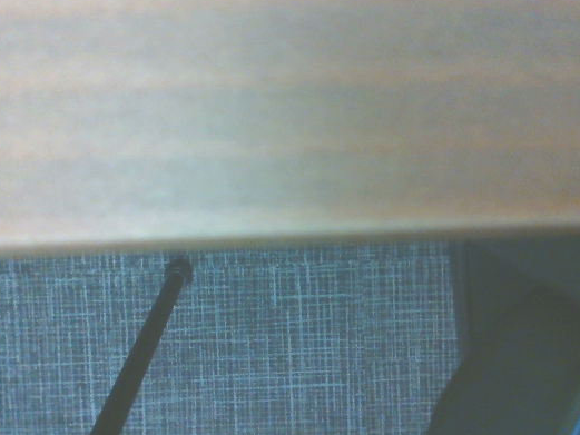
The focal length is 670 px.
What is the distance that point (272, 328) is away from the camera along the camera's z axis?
689 mm

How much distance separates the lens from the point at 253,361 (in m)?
0.69

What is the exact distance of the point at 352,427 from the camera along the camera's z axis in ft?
2.29

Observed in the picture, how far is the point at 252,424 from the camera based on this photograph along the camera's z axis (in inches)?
27.34
